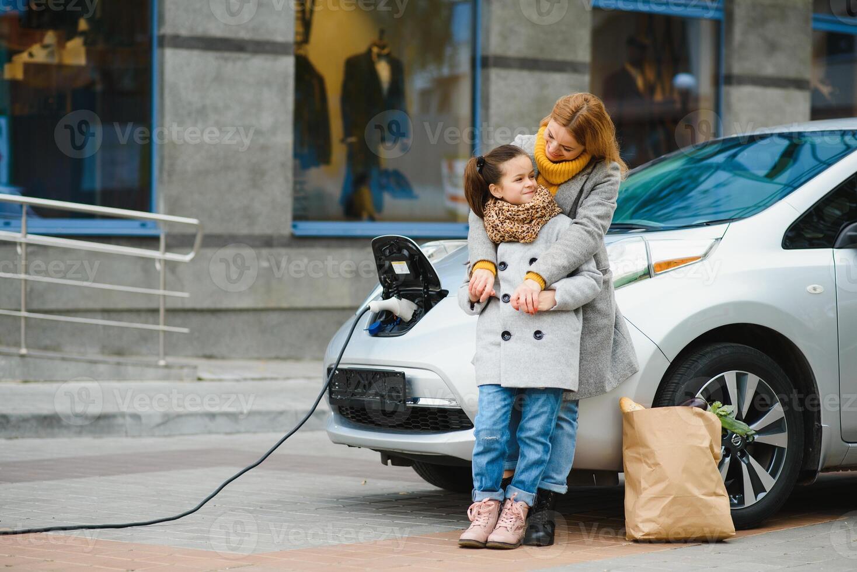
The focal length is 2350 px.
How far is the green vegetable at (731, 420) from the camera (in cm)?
938.3
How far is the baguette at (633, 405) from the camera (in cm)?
908.6
